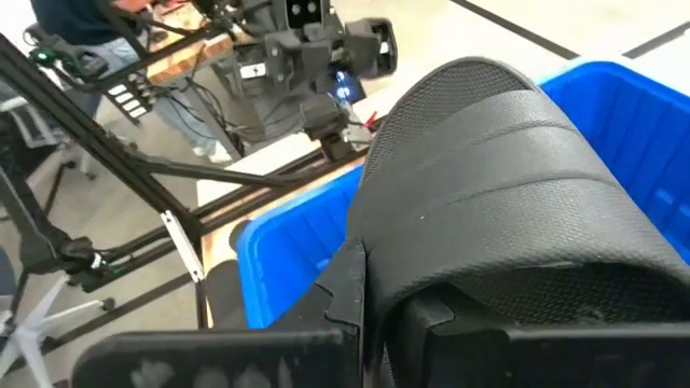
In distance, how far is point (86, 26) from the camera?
1.49m

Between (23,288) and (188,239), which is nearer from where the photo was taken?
(188,239)

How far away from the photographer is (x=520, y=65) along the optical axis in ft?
6.68

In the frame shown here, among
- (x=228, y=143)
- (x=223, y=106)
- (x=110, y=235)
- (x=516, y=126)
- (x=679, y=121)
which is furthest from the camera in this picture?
(x=223, y=106)

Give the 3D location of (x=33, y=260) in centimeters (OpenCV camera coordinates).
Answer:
(-59.6, 13.4, 66.9)

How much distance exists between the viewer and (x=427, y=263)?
7.7 cm

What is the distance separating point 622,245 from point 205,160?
8.319 ft

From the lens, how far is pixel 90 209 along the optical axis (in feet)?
8.07

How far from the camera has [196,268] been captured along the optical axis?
0.71 meters

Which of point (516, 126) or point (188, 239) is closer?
point (516, 126)

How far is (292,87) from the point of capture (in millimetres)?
385

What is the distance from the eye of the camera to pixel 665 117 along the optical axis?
423mm

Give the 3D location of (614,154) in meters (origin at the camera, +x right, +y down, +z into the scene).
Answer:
(0.405, -0.054, 0.516)

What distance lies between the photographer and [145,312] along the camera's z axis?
1.78 meters

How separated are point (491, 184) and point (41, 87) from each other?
0.63 m

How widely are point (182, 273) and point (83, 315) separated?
0.56 m

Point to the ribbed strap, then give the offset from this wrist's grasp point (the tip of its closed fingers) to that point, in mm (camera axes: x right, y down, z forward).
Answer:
[485,151], offset (26, -29, -19)

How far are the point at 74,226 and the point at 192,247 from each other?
7.470ft
